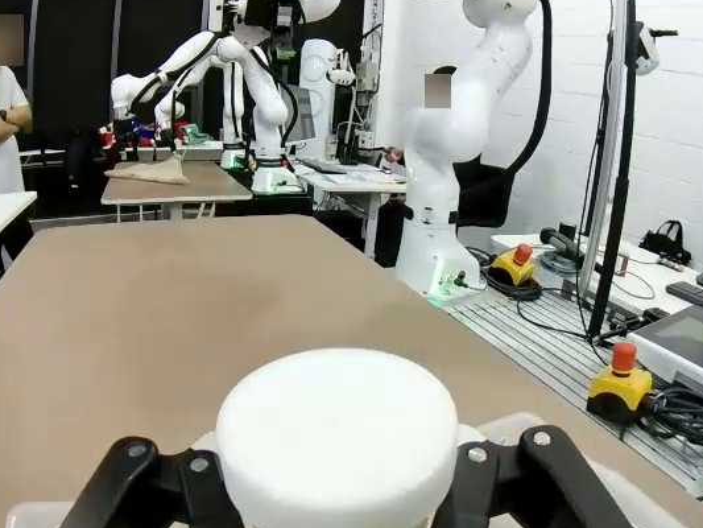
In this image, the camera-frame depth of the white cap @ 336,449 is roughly eighty-three millimetres.
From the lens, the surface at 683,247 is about two thousand one hundred fifty-three millimetres away.
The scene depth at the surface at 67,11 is three thousand seven hundred twenty-six millimetres.
